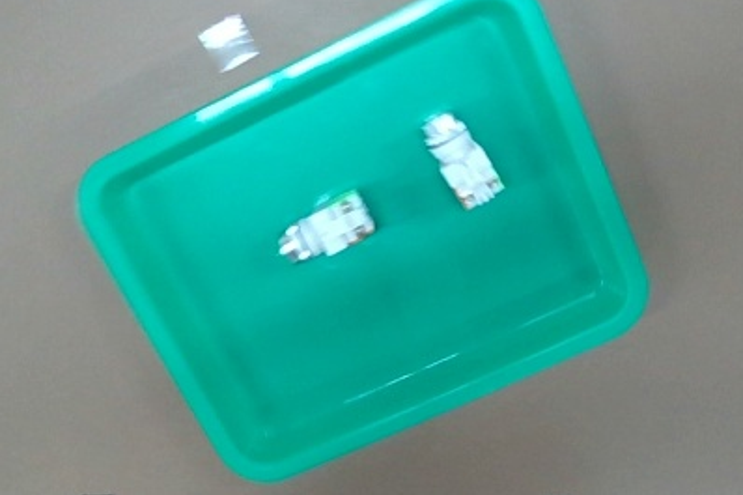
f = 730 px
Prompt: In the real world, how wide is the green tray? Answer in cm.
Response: 32.5

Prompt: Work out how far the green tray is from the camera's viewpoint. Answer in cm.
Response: 55.9

